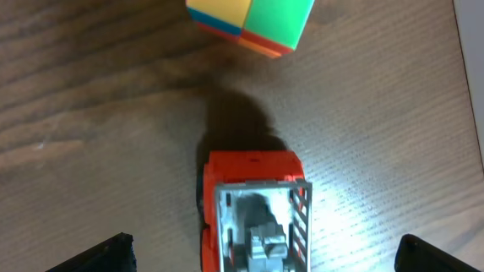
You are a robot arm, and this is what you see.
[request] Before grasping the multicoloured cube at <252, 20>, what lateral and vertical alignment move is needed? Roughly is fine. Answer in a sentence.
[reply] You'd go 0.00 metres left and 0.07 metres up.
